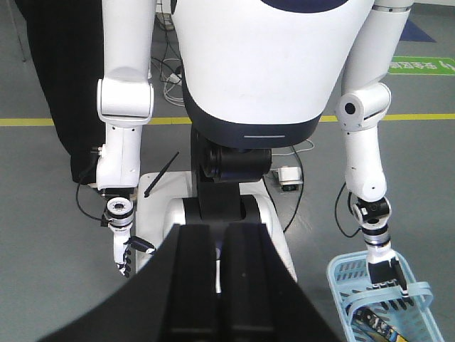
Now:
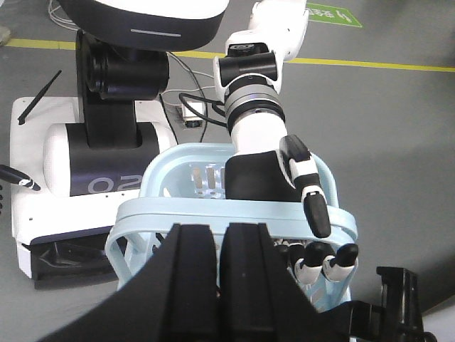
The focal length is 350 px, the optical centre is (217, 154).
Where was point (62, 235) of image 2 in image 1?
hidden
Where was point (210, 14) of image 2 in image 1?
[309, 117]
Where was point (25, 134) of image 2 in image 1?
[149, 206]
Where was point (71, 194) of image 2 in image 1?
hidden
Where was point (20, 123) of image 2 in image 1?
[145, 196]
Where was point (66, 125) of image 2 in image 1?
[183, 199]
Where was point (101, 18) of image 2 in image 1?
[221, 130]
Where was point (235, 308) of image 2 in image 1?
on the gripper
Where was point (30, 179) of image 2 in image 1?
[154, 248]
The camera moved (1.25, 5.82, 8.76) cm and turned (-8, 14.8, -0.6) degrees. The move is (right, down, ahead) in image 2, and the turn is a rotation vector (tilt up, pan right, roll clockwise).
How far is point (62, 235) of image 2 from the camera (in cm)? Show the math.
Match in image 1: hidden, so can't triangulate
Depth by eye ≈ 81.3 cm
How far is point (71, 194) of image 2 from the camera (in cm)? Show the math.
Match in image 1: hidden, so can't triangulate
Depth by eye ≈ 83.0 cm
